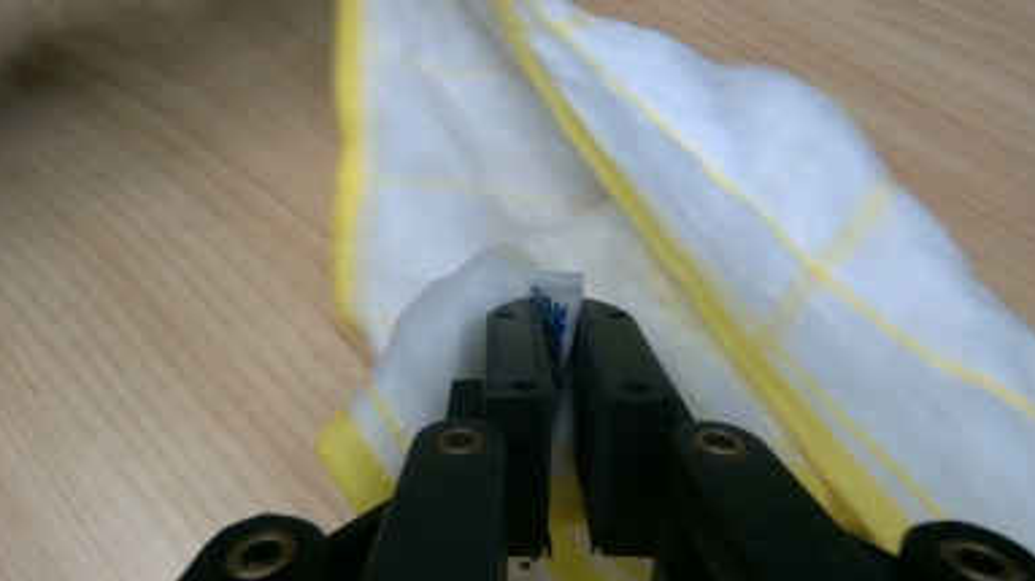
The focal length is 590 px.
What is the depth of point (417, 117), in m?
0.183
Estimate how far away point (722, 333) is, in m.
0.145
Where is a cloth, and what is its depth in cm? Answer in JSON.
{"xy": [563, 147], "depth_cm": 17.7}
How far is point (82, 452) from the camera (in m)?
0.143
